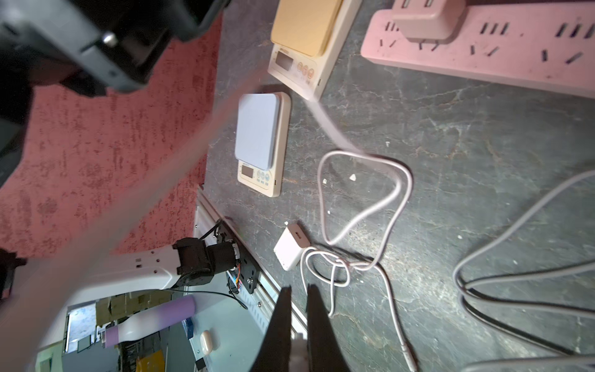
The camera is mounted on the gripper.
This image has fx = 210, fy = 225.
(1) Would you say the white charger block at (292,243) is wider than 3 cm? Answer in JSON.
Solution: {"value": true}
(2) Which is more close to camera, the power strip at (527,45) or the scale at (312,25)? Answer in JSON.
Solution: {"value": "power strip"}
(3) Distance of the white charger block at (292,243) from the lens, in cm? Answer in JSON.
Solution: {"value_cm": 33.8}
